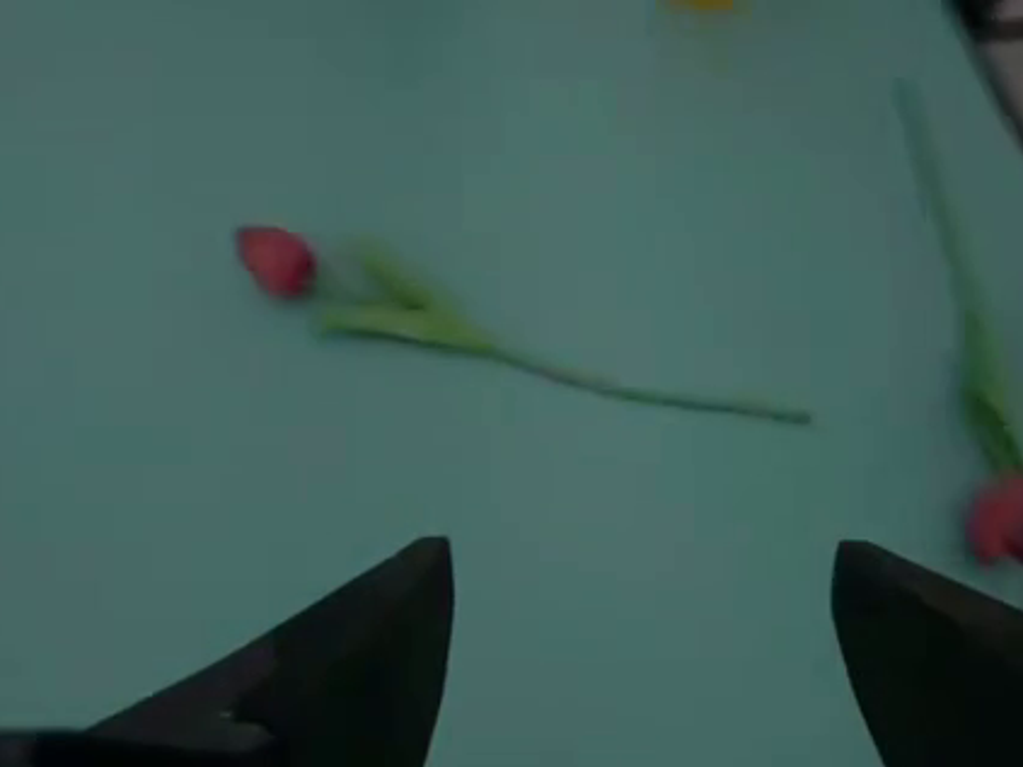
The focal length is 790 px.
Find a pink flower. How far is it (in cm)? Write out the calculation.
Location: (274, 252)
Edges: (245, 263), (315, 263)
Size in pixels = 315 - 245 = 70 px
Actual size ≈ 3.8 cm
Distance = focal length * actual size / size in pixels = 790 * 3.8 / 70 = 42.9 cm
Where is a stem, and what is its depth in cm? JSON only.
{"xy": [656, 398], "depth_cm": 42.9}
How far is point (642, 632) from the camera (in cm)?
37.9
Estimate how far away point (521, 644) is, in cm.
37.6
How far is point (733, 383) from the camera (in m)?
0.43
